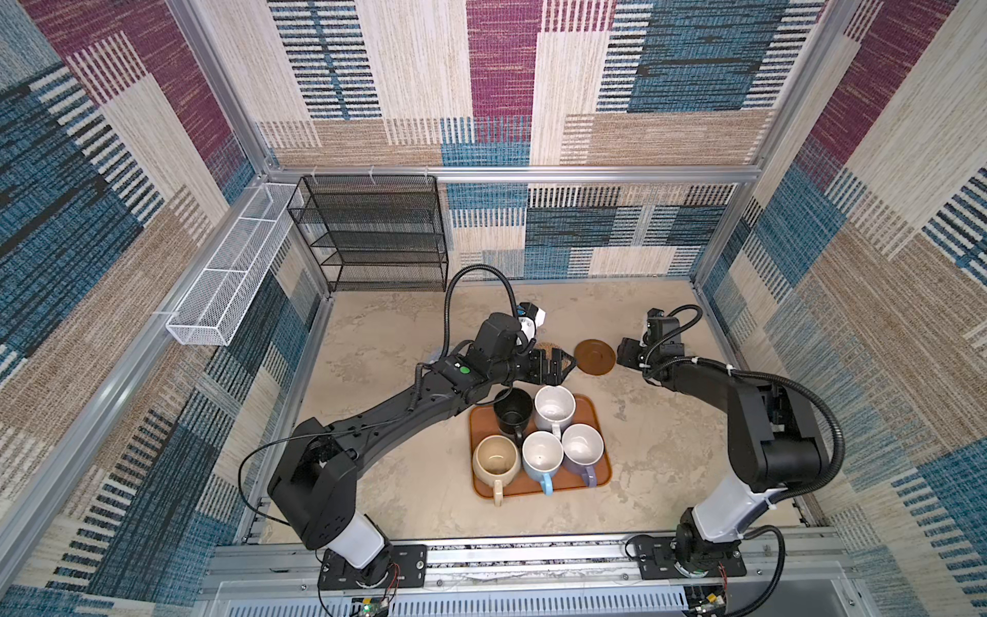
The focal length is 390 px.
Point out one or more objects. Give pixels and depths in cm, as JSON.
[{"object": "beige ceramic mug", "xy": [497, 458], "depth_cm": 86.6}, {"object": "white mug purple handle", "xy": [583, 445], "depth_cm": 86.6}, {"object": "brown plastic serving tray", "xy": [521, 447], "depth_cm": 78.8}, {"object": "white mug blue handle", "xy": [543, 451], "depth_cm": 83.3}, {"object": "black wire shelf rack", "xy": [366, 233], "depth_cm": 111.5}]
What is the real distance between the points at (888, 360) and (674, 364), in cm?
34.5
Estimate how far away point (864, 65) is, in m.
0.692
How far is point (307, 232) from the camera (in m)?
1.102
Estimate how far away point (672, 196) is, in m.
1.049
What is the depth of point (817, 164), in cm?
79.4
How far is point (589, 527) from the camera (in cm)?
79.3
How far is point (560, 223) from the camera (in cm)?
111.5
